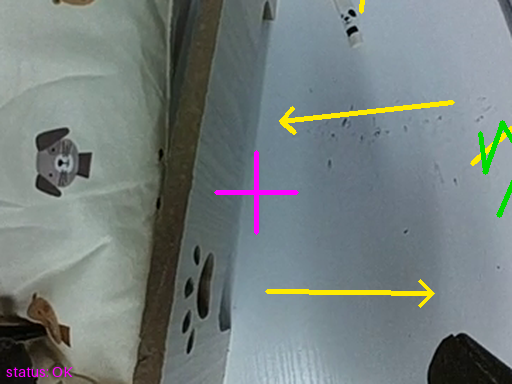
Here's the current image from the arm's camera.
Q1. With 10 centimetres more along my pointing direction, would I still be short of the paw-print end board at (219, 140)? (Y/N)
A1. Y

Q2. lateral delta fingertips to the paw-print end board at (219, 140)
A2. left: 0.6 centimetres

